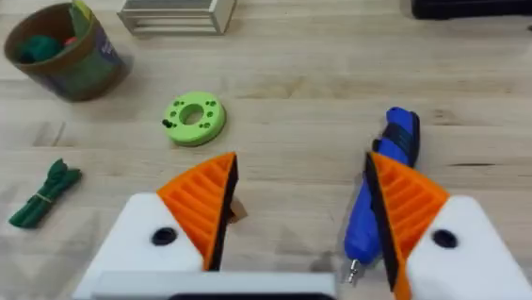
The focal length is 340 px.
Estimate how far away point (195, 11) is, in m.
0.59
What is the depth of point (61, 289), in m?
0.42
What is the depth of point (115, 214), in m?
0.46
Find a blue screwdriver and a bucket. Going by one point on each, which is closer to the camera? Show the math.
Blue screwdriver: pixel (397, 144), depth ≈ 41.9 cm
Bucket: pixel (79, 73), depth ≈ 52.1 cm
Depths: 41.9 < 52.1
Closer to the camera: blue screwdriver
